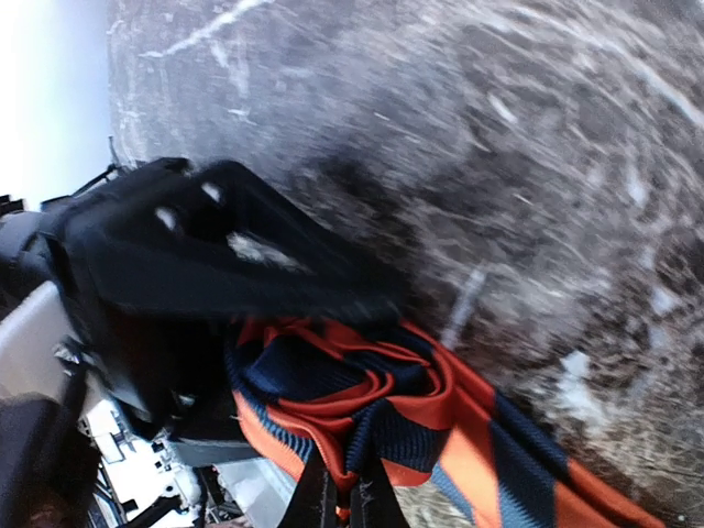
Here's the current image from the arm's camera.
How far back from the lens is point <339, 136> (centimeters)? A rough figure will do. 11
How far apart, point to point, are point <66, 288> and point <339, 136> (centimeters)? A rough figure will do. 9
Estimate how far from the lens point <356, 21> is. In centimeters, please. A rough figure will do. 9
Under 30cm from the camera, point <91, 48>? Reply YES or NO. NO
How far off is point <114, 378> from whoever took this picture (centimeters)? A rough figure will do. 10
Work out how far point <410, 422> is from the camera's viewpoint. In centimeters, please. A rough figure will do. 8
